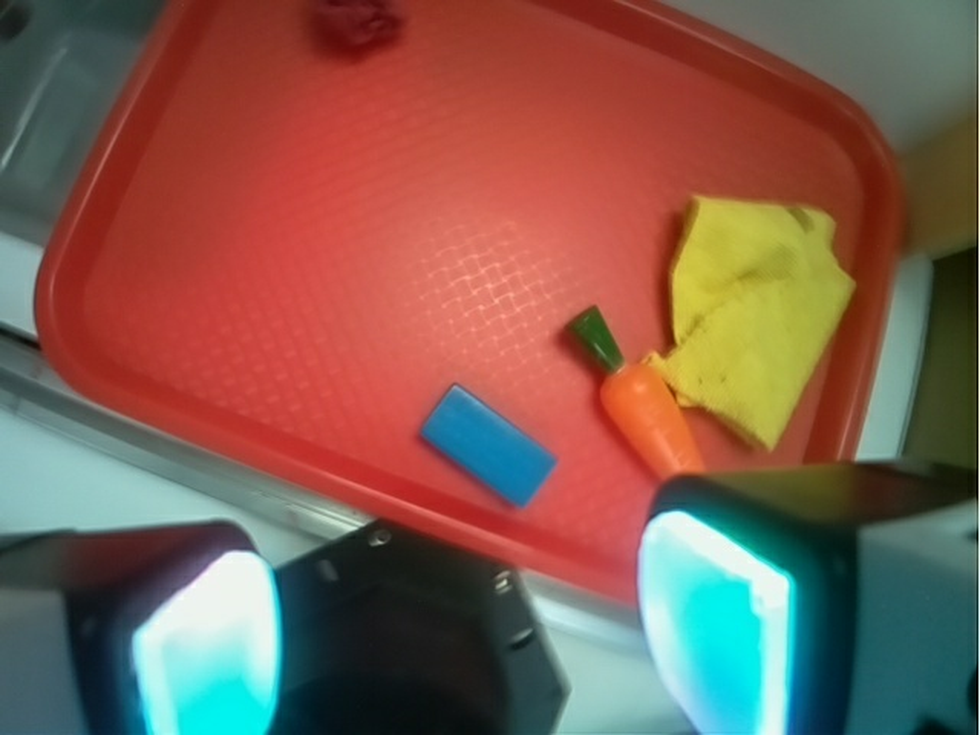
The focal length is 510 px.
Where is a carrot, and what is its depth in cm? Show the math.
Location: (640, 406)
Endpoints: (608, 414), (662, 379)
Size in the image = sqrt((662 - 608)^2 + (414 - 379)^2) = 64 px
Physical size: about 2.9 cm
Distance = focal length * physical size / size in the image = 510 * 2.9 / 64 = 23.1 cm
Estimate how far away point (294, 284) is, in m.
0.242
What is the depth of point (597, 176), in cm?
25.9
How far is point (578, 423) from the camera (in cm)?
24.7
